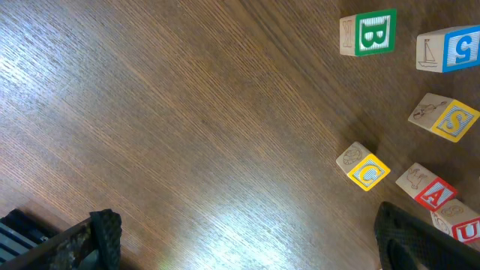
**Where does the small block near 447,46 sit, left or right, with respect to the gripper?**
right

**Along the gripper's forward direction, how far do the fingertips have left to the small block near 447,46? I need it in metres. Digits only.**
0.125

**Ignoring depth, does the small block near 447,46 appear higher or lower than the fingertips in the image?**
higher

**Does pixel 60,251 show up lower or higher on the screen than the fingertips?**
lower

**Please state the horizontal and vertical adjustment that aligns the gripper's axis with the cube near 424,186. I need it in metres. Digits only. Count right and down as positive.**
0.176, 0.073

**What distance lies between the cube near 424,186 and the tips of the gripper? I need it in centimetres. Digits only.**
22.2

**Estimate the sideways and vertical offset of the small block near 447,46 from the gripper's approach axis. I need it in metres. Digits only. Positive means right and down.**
0.158, -0.052

